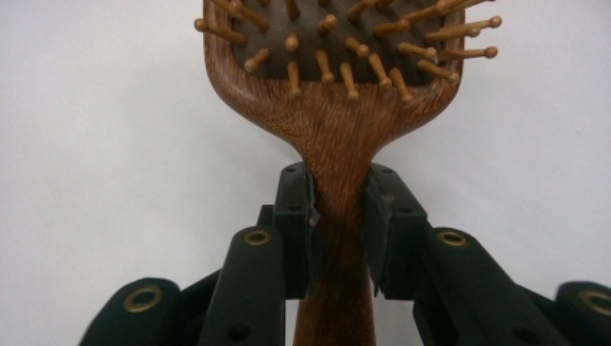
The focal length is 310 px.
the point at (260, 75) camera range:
80 mm
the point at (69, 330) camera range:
144 mm
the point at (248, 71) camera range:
79 mm
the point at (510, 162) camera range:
189 mm
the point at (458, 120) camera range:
201 mm
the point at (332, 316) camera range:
82 mm
